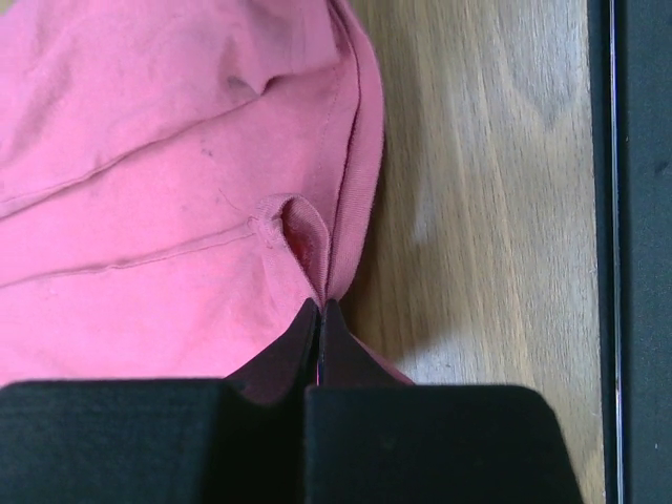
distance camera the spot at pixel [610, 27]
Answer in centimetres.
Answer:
About 15.3 cm
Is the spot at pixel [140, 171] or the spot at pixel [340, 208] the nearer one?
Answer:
The spot at pixel [340, 208]
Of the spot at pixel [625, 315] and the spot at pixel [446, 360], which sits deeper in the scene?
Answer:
The spot at pixel [446, 360]
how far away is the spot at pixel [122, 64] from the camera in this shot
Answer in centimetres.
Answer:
About 22.0 cm
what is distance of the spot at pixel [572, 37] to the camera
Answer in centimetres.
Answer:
About 15.7 cm
